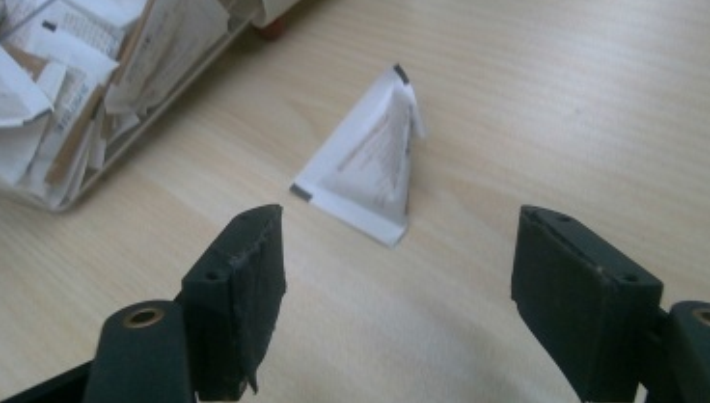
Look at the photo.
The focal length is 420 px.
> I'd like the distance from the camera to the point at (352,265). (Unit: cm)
Approx. 14.6 centimeters.
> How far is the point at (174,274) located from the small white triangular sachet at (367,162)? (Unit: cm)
Approx. 8.1 centimeters.
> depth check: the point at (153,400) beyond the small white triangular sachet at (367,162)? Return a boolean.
False
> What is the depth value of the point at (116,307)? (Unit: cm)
Approx. 14.3 centimeters.
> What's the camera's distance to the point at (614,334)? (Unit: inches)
Approx. 2.6 inches.
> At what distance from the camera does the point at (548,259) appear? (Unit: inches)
Approx. 3.3 inches.
